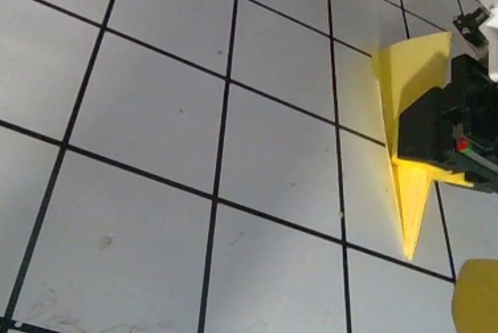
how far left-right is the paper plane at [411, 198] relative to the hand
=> 6.5in to the right
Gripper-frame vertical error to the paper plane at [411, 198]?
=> 6.7in down
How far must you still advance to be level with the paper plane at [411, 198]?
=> 9.8in
